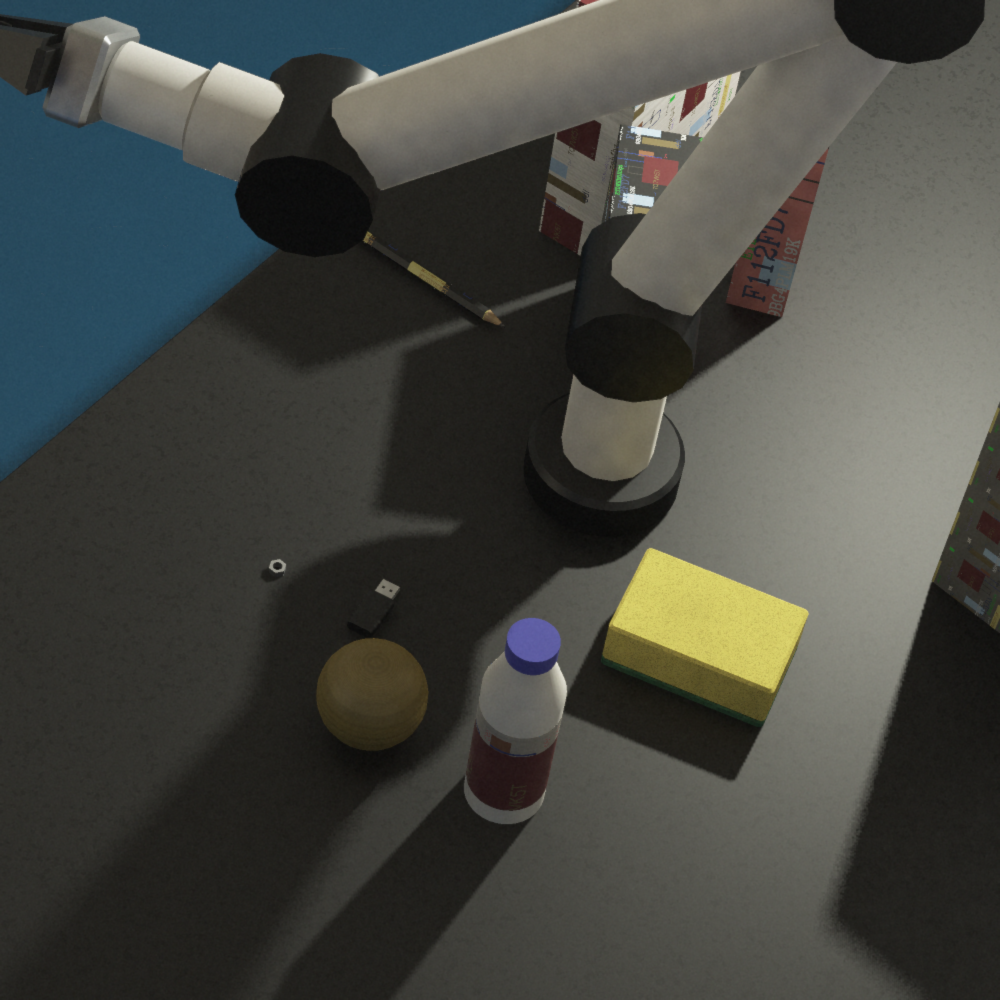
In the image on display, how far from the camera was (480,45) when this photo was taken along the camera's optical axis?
4.949 ft

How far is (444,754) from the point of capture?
1.66 metres

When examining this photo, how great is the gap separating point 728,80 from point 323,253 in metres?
0.48

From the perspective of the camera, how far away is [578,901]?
1602mm

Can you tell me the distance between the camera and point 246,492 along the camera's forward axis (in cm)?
176.5

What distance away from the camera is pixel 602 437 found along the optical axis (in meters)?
1.73

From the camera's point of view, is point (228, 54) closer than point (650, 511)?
No

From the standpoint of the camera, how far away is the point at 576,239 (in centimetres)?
191.8

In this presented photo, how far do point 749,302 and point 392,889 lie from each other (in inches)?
21.04

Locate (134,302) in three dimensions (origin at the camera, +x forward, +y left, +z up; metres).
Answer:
(2.757, 0.367, 0.198)

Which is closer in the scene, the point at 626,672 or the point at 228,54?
the point at 626,672

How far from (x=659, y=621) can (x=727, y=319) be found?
0.30 meters

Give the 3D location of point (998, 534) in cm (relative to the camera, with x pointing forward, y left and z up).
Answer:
(170.6, -31.0, -2.1)

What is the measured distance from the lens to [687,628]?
168.4 cm

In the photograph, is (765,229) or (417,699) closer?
(417,699)

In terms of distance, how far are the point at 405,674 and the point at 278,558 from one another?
0.527 feet

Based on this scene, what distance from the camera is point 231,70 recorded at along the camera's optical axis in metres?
1.55
